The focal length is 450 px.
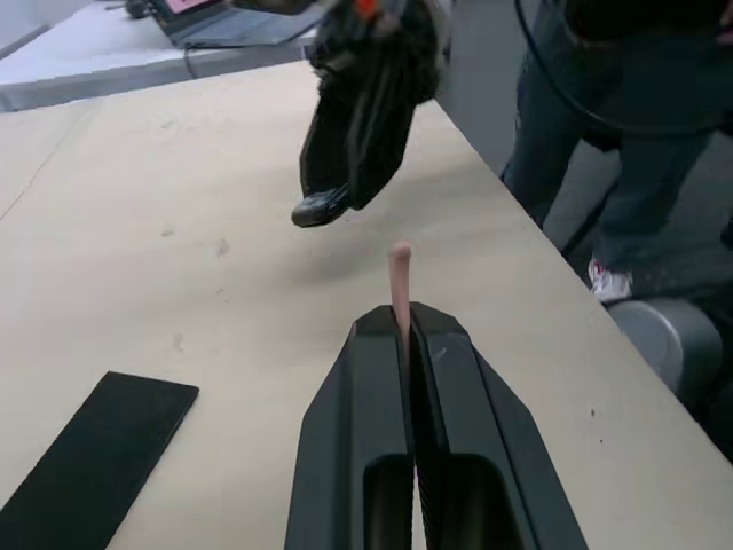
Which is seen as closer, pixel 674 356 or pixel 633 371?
pixel 633 371

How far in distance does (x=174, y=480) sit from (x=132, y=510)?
1.8cm

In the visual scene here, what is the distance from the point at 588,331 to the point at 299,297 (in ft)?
0.499

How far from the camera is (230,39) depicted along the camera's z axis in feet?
2.621

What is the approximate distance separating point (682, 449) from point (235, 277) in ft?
0.776

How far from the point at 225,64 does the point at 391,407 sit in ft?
2.829

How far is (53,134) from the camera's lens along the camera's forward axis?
0.512 m

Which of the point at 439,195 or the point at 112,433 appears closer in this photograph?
the point at 112,433

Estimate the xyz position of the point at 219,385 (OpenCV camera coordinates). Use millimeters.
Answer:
(-69, 54, 218)

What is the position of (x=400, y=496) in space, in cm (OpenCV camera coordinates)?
(0.5, 3.1, 6.2)

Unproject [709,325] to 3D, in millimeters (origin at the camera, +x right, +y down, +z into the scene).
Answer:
(259, 38, 329)

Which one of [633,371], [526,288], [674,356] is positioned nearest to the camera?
[633,371]

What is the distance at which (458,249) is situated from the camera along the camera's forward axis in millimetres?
274

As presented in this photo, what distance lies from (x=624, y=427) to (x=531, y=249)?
0.387 ft

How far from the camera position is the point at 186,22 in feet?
2.741

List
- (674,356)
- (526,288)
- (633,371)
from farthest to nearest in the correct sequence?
1. (674,356)
2. (526,288)
3. (633,371)

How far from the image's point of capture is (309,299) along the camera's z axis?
0.833 feet

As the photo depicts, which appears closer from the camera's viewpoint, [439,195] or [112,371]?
[112,371]

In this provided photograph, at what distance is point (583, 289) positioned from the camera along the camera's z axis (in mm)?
240

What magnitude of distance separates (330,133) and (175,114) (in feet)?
1.131

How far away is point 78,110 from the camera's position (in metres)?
0.563

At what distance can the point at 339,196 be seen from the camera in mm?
209

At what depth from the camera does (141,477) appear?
18.7 centimetres
